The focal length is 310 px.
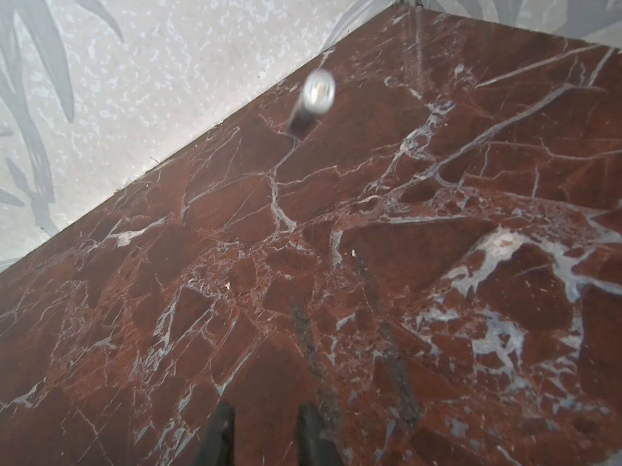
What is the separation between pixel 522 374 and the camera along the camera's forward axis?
169 millimetres

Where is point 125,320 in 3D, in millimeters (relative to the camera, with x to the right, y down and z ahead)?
(-168, 74, 257)

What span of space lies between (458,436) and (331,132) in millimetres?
253

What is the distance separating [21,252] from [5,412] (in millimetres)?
266

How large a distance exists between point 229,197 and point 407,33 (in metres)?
0.273

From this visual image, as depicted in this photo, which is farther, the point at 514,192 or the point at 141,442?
the point at 514,192

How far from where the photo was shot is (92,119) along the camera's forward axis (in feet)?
1.206

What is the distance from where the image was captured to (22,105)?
0.323m

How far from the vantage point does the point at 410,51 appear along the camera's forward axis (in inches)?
14.25

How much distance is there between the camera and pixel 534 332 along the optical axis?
17.8cm

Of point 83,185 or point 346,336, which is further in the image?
point 83,185

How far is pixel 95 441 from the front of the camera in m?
0.199

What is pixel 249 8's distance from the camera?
395 mm

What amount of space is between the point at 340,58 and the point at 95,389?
42.2 centimetres

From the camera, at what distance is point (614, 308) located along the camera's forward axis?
177 mm

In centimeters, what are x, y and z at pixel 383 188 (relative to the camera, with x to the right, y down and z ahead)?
(5.5, -3.3, 26.2)

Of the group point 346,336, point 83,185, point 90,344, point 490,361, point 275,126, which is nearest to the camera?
point 490,361

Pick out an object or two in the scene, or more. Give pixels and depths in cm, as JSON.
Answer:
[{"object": "blurred dark cylinder", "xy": [315, 97], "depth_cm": 36.9}]
